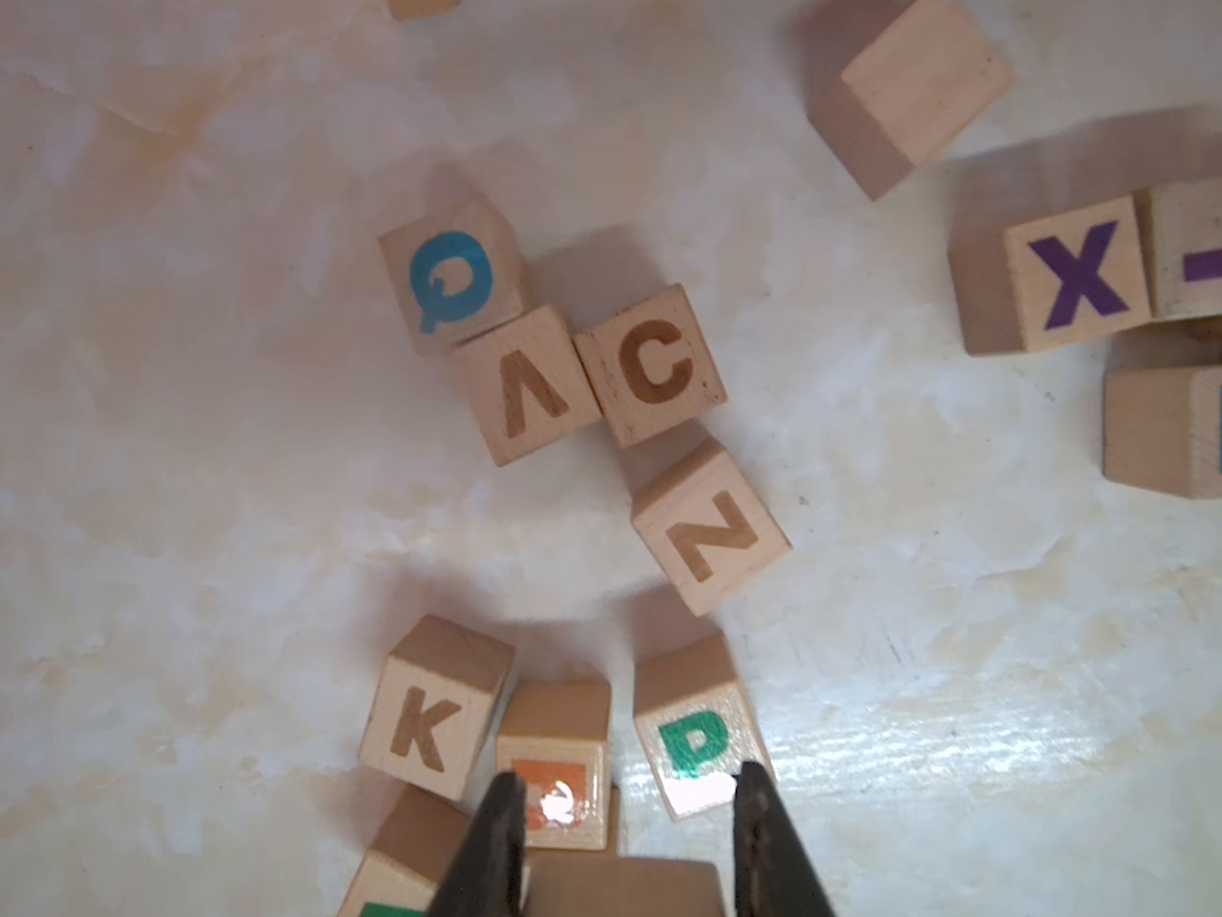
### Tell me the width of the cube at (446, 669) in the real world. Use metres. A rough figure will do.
0.03 m.

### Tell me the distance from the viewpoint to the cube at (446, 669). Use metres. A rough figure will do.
0.17 m.

